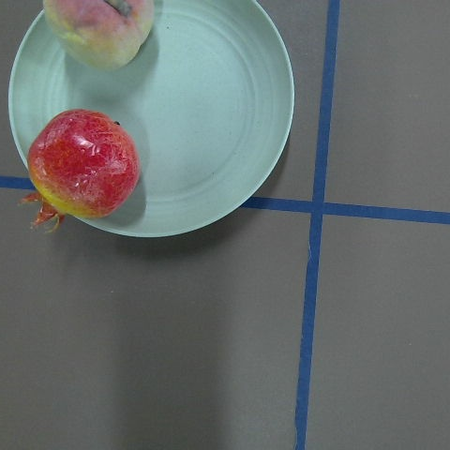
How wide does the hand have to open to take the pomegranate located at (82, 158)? 7.5 cm.
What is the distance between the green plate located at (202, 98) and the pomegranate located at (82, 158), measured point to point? 12.4 cm.
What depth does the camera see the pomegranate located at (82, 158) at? 29.8 cm.
